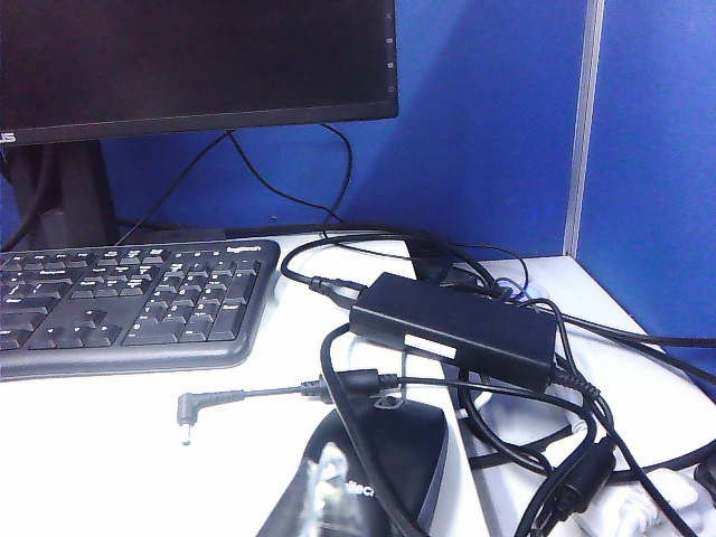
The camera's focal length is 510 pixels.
- Given the black power brick at (453, 324) and the loose barrel connector at (188, 408), return the one farther from the camera.
- The black power brick.
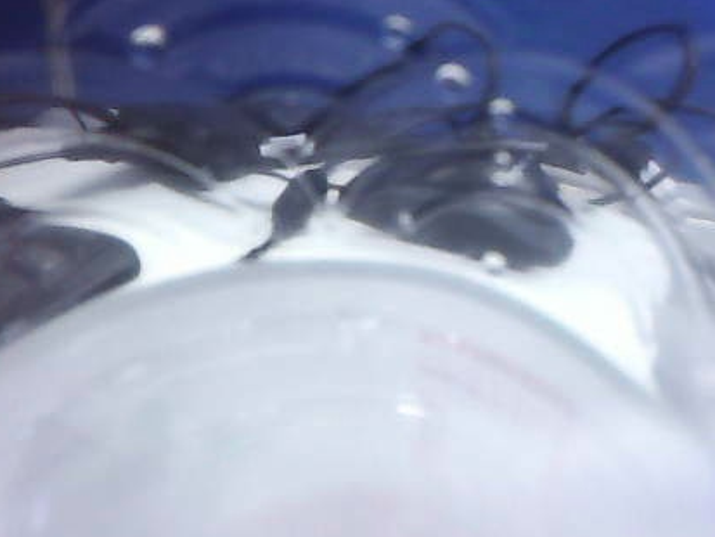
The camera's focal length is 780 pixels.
- Given the surface at (603, 352) and the surface at (94, 222), return the one farther from the camera.
- The surface at (94, 222).
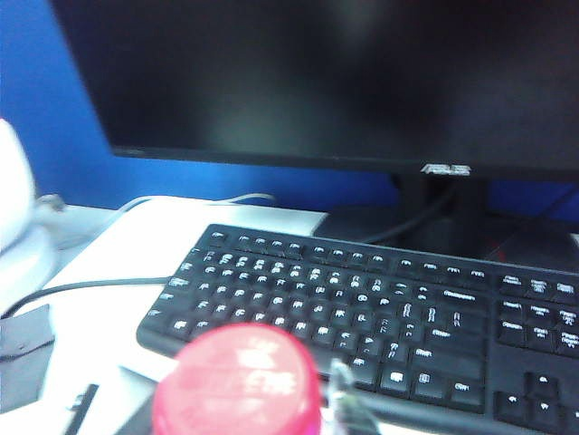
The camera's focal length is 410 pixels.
- Given the surface at (109, 45) and the surface at (527, 86), return the one farther from the camera.
- The surface at (109, 45).
